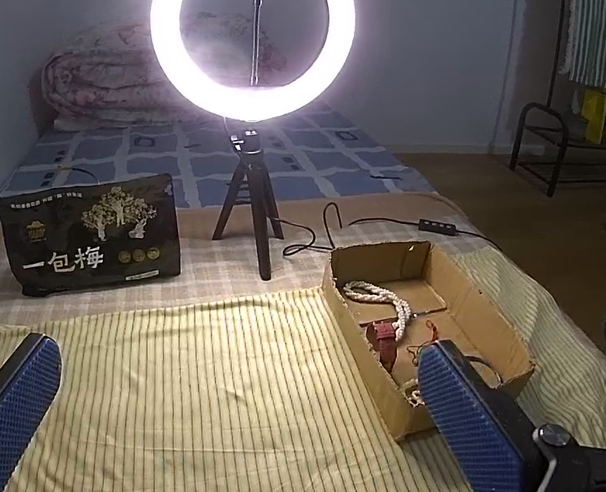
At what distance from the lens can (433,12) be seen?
1812mm

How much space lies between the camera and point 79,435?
35.3 centimetres

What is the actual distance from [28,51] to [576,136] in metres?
2.41

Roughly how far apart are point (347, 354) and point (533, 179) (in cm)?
197.5

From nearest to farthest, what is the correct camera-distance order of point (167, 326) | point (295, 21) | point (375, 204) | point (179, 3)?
point (179, 3) → point (167, 326) → point (375, 204) → point (295, 21)

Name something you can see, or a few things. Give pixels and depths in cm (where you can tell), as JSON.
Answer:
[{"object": "small black tripod", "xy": [260, 214], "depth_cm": 60.8}, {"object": "glowing ring light", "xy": [252, 20]}, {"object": "rolled floral quilt", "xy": [108, 83], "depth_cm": 111.4}, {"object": "glossy black snack bag", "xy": [91, 245], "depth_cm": 52.2}]

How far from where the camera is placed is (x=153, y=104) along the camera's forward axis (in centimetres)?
120.1

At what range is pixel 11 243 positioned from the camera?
0.47 meters

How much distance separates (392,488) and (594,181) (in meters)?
2.45

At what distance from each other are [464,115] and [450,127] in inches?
4.23

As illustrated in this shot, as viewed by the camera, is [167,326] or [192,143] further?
[192,143]

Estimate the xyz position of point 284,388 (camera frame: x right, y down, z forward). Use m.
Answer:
(-0.016, 0.152, 0.446)

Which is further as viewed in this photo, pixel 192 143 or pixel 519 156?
pixel 519 156

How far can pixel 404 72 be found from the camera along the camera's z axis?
6.374ft

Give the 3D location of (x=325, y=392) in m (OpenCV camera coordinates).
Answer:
(0.027, 0.155, 0.445)

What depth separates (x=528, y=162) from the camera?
2.16 m

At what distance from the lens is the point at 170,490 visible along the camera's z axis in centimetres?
32.7

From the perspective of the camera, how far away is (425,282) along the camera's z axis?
61.8 centimetres
